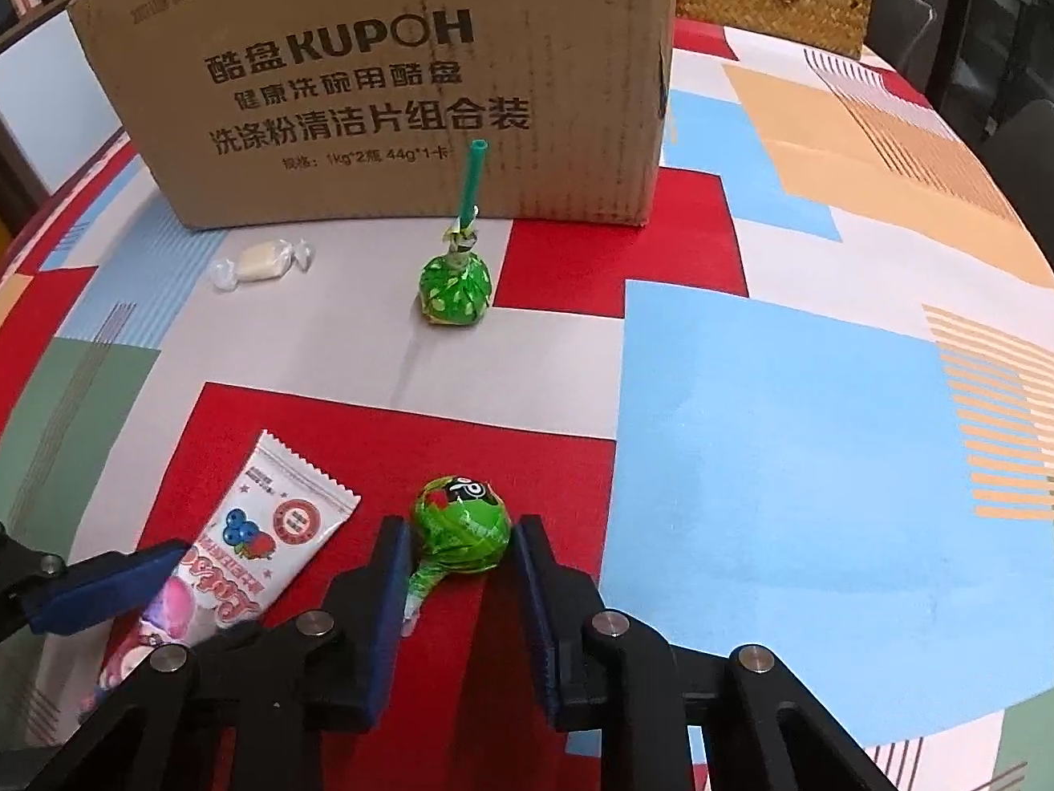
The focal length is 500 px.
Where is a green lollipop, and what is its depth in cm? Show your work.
Pixel: (462, 525)
Edge pixels: (416, 555), (499, 560)
Span in the image = sqrt((499 - 416)^2 + (560 - 555)^2) = 83 px
Real span: about 2.0 cm
Distance = focal length * real span / span in the image = 500 * 2.0 / 83 = 12.0 cm
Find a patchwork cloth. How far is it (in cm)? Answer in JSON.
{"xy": [775, 421], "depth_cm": 13.7}
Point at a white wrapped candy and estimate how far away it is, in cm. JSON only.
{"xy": [260, 261], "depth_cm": 19.5}
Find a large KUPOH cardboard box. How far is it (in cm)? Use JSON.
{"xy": [398, 61], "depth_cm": 13.7}
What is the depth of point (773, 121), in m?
0.232
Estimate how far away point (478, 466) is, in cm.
14.5
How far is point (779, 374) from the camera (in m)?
0.145
